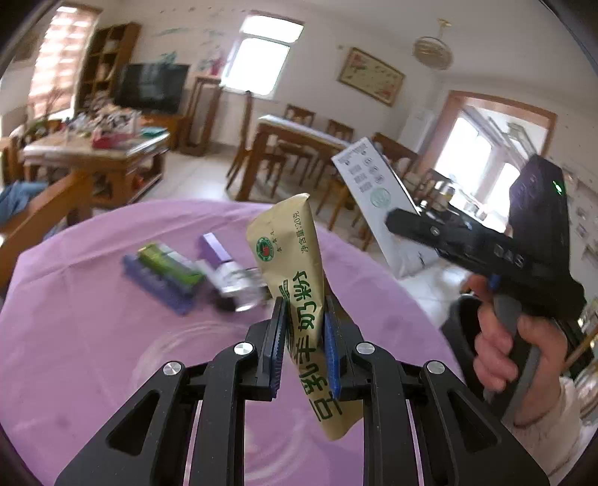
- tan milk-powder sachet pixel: (295,261)
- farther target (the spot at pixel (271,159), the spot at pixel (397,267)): the spot at pixel (271,159)
